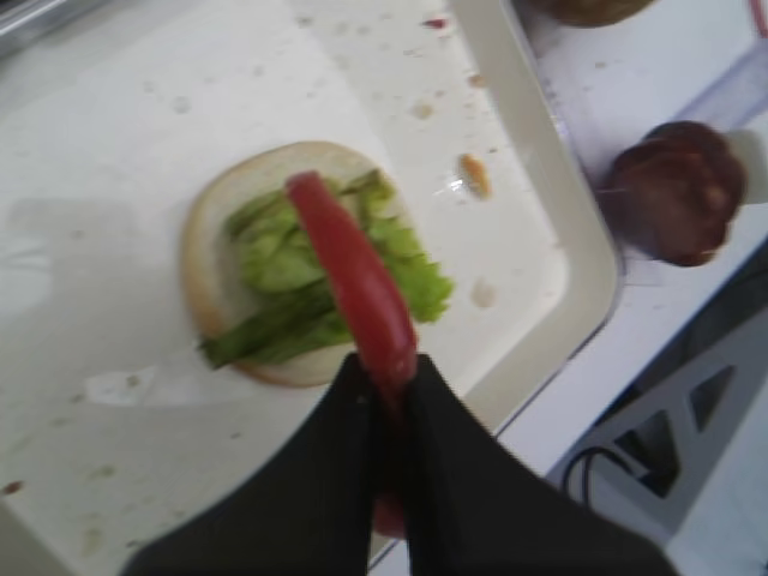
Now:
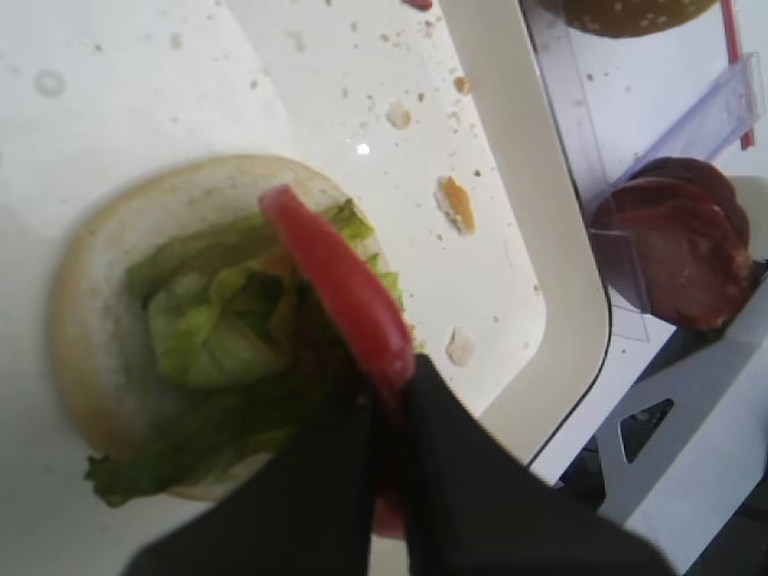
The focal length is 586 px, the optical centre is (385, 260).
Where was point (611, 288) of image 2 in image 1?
[625, 242]
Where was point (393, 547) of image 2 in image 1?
hidden
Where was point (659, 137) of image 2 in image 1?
[681, 110]
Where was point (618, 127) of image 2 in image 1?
[633, 106]
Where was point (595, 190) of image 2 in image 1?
[606, 158]
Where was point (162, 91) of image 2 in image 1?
[247, 104]
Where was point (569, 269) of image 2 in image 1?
[580, 226]
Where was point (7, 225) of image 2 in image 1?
[156, 192]
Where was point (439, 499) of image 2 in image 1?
on the gripper
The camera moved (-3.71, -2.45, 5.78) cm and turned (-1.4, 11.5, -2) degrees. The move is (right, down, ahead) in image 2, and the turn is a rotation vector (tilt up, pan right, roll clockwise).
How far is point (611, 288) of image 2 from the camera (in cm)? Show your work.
Same point in image 1: (625, 242)
Lens distortion: small
Corrected for the turn = (625, 242) rotated by (1.4, -11.5, 2) degrees = (497, 235)
Parallax in x = 497 - 611 = -114 px
Pixels from centre = 497 - 385 = 112 px
Depth = (focal length * move right - pixels from centre * move ahead) / parallax = (586 * (-3.71) - 112 * 5.78) / (-114) = (-2174.06 - 647.36) / (-114) = -2821.42 / (-114) = 24.7 cm
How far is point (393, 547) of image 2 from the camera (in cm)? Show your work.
Same point in image 1: hidden, so can't triangulate
Estimated depth ~ 20.5 cm
